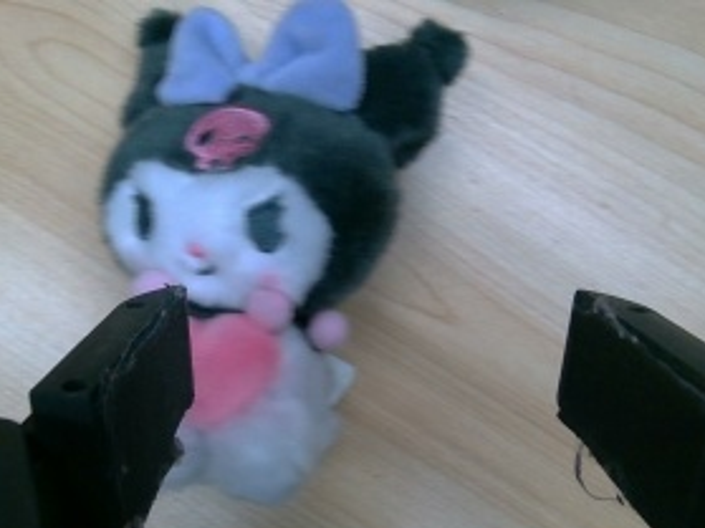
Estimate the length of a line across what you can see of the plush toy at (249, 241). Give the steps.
Real size: about 6.2 cm
Opposite edges: (105, 207), (369, 269)
Size in pixels = sqrt((369 - 105)^2 + (269 - 207)^2) = 271 px
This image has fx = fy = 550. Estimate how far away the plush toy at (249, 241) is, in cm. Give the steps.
Depth = focal length * real size / size in pixels = 550 * 6.2 / 271 = 12.6 cm
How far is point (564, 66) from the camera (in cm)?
17.1
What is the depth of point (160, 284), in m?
0.123
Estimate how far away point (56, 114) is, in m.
0.166
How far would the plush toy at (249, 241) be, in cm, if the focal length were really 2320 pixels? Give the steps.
Depth = focal length * real size / size in pixels = 2320 * 6.2 / 271 = 53.1 cm
